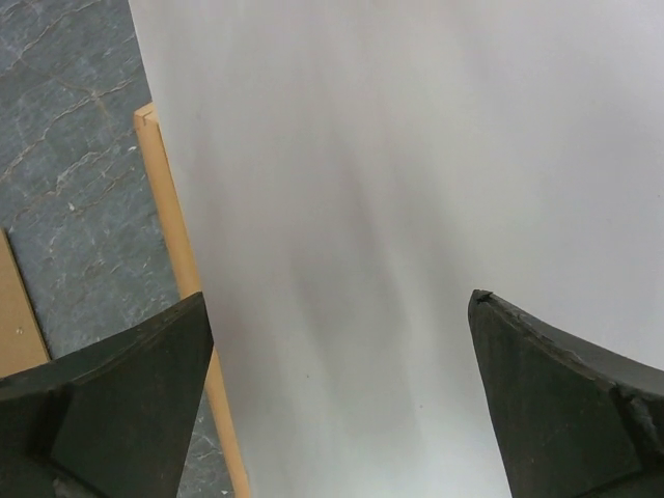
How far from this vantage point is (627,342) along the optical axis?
0.673ft

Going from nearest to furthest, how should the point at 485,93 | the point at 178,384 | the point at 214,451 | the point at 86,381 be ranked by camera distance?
the point at 86,381, the point at 178,384, the point at 485,93, the point at 214,451

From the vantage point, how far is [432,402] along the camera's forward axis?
22.6cm

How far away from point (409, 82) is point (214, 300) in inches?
6.24

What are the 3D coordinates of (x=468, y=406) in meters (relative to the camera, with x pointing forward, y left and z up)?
(0.221, -0.068, -0.078)

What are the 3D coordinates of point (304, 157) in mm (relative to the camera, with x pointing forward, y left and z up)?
(245, 15, 50)

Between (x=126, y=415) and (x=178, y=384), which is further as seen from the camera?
(x=178, y=384)

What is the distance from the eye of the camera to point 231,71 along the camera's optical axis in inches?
9.92

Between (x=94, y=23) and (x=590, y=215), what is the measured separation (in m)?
0.34

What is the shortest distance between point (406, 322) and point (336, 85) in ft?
0.43

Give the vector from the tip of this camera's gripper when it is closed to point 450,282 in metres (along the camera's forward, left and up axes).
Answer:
(0.080, -0.058, 0.000)

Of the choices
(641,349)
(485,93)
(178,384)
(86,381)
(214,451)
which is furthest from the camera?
(214,451)

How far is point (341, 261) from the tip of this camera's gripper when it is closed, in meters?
0.09

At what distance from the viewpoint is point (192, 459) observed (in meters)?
0.26

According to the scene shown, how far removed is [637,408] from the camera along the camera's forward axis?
2.49 inches

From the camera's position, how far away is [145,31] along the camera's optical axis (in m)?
0.26

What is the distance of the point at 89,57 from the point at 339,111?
0.654 feet

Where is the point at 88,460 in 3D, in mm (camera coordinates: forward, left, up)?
(78, 42, -36)

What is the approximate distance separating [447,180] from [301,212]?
0.08m

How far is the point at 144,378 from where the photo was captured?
98 millimetres

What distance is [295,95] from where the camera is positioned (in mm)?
246

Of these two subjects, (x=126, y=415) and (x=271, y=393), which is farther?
(x=271, y=393)

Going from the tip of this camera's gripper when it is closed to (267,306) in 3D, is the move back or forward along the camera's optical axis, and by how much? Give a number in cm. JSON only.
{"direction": "forward", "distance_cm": 9.5}

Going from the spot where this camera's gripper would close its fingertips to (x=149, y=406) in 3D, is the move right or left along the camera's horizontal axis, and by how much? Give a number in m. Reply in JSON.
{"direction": "left", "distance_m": 0.044}

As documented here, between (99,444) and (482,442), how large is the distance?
0.617ft

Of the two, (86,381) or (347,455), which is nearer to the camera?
(86,381)

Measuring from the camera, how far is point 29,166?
1.060ft
